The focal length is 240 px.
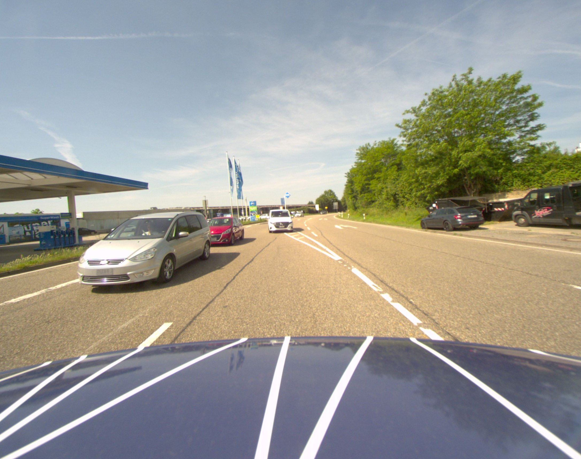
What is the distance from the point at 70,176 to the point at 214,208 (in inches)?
2340

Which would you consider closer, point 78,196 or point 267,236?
point 267,236

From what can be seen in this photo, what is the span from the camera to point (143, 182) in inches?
948

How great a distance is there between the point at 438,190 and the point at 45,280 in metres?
28.9

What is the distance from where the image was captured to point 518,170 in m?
19.3

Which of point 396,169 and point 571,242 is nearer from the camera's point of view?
point 571,242

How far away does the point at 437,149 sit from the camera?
18967 mm

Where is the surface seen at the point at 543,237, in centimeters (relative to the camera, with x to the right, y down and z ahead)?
(1056, 31, 1036)

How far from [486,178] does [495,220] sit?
5.12 m

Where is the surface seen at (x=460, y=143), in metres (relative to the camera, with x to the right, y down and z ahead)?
(12.41, -6.32, 17.59)

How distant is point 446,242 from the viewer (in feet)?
38.3

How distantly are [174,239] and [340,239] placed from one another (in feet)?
31.6

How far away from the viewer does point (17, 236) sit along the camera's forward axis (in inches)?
1435

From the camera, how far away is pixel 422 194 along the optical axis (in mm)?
25859

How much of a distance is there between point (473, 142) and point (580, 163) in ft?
22.2

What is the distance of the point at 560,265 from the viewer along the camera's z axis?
6640 millimetres

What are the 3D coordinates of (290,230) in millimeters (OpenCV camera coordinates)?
(-25, 88, 20253)

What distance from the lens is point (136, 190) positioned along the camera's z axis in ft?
81.0

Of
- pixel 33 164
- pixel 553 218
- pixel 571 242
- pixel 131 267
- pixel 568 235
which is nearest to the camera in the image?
pixel 131 267

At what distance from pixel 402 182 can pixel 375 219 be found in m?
5.32

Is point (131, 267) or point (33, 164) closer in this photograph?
point (131, 267)

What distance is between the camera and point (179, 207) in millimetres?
70562

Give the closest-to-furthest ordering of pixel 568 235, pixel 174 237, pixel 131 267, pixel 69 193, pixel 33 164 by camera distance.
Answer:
pixel 131 267 → pixel 174 237 → pixel 568 235 → pixel 33 164 → pixel 69 193
